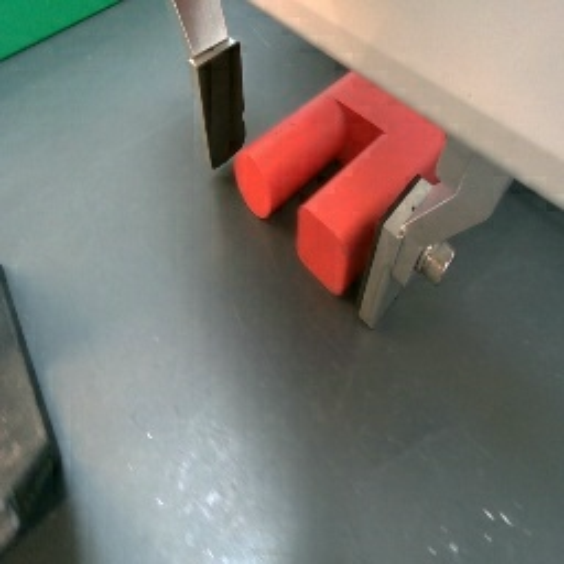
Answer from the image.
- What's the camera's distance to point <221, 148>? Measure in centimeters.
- Close to 16.1 cm.
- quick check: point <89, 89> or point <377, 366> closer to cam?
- Going with point <377, 366>.
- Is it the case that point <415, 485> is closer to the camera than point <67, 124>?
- Yes
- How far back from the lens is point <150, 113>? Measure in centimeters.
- Approximately 19.8 cm.
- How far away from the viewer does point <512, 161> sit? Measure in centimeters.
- Around 6.1 cm.
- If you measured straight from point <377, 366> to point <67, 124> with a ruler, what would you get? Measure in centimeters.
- The distance is about 19.4 cm.
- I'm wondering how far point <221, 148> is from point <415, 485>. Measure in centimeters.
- Roughly 12.9 cm.
